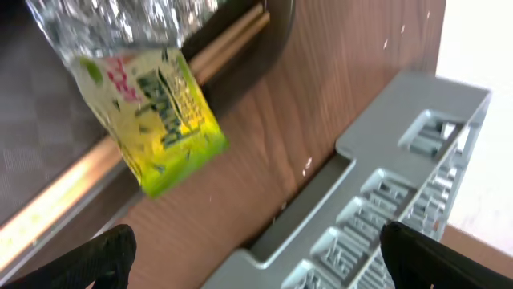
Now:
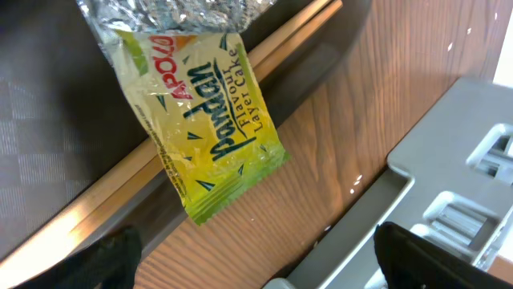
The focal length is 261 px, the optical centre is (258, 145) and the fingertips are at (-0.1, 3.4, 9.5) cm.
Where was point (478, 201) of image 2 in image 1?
[404, 176]
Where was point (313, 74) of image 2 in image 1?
[249, 76]
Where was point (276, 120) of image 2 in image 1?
[218, 114]
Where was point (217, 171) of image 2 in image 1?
[167, 157]
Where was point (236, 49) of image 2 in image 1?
[176, 59]
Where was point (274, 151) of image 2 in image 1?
[216, 139]
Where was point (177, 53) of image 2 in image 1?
[126, 67]
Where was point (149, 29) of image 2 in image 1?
[102, 49]
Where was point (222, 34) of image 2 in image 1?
[162, 48]
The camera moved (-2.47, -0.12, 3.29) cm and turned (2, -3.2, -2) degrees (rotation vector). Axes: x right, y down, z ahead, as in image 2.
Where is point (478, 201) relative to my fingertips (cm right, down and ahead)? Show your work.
In image 1: (404, 176)
Lens distortion: small
With the camera's turn undone = (404, 176) rotated by (-2, 3.2, 2) degrees = (423, 192)
Parallax in x = 423 - 478 = -55 px
Pixels from centre = 423 - 258 = 165 px
Depth = (focal length * move right - pixels from centre * move ahead) / parallax = (261 * (-2.47) - 165 * 3.29) / (-55) = (-644.67 - 542.85) / (-55) = -1187.52 / (-55) = 21.6 cm
Right of the camera ≈ 18.4 cm
Down from the camera ≈ 4.7 cm
Offset = (right, down, depth) - fingertips = (18.4, 4.7, 21.6) - (-0.1, 3.4, 9.5) = (18.5, 1.3, 12.1) cm
Between the fingers? no
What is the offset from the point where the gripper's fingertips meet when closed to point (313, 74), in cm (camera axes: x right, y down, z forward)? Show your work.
In image 1: (249, 76)
Lens distortion: small
With the camera's turn undone = (249, 76) rotated by (-2, 3.2, 2) degrees = (266, 86)
Parallax in x = 266 - 313 = -47 px
Pixels from centre = 266 - 258 = 8 px
Depth = (focal length * move right - pixels from centre * move ahead) / parallax = (261 * (-2.47) - 8 * 3.29) / (-47) = (-644.67 - 26.32) / (-47) = -670.99 / (-47) = 14.3 cm
Right of the camera = (x - centre x) * depth / focal length = (313 - 258) * 14.3 / 261 = 3.0 cm
Down from the camera = (y - centre y) * depth / focal length = (74 - 145) * 14.3 / 261 = -3.9 cm
Offset = (right, down, depth) - fingertips = (3.0, -3.9, 14.3) - (-0.1, 3.4, 9.5) = (3.1, -7.3, 4.8) cm
Between the fingers? no
